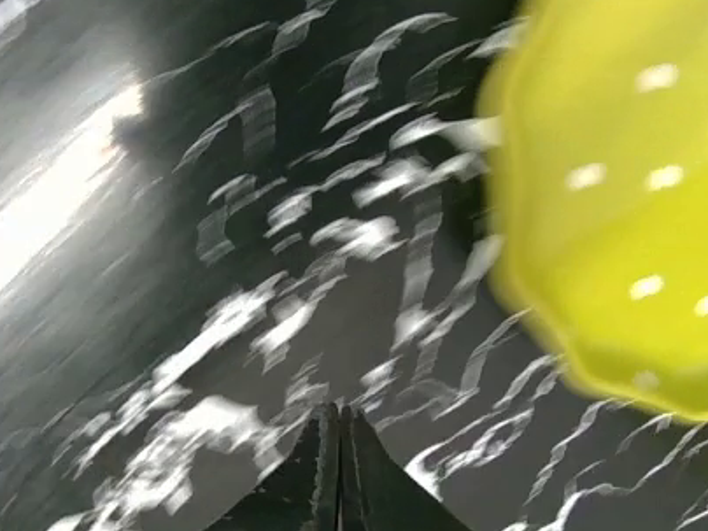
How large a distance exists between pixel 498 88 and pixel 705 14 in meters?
0.07

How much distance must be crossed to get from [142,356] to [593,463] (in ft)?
0.58

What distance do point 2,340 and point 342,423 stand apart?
0.12 metres

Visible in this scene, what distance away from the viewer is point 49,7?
177 mm

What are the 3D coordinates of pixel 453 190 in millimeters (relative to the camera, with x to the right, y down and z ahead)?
(31, -23, 216)

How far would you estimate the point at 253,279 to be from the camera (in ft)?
0.69

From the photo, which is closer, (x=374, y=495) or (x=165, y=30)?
(x=374, y=495)

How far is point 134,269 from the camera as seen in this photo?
0.20 meters

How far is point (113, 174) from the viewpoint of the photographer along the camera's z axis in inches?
7.58

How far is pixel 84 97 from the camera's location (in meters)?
0.18

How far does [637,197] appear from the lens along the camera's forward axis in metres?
0.23

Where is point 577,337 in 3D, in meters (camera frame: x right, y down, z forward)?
(0.074, 0.024, 0.227)

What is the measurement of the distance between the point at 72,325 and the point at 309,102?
95 mm

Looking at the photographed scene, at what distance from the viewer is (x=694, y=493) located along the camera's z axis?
28.3cm

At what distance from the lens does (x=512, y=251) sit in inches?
8.33

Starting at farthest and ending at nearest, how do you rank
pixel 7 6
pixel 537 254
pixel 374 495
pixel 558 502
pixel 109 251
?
pixel 558 502, pixel 537 254, pixel 109 251, pixel 7 6, pixel 374 495

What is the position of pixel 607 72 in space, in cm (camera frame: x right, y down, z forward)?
(7.4, -5.6, 20.6)

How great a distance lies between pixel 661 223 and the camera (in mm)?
229

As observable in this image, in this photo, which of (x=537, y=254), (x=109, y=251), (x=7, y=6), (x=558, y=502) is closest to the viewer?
(x=7, y=6)

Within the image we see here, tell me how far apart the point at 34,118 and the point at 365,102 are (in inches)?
3.54

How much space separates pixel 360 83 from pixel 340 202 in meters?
0.03

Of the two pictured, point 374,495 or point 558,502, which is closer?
point 374,495

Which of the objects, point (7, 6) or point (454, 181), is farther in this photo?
point (454, 181)
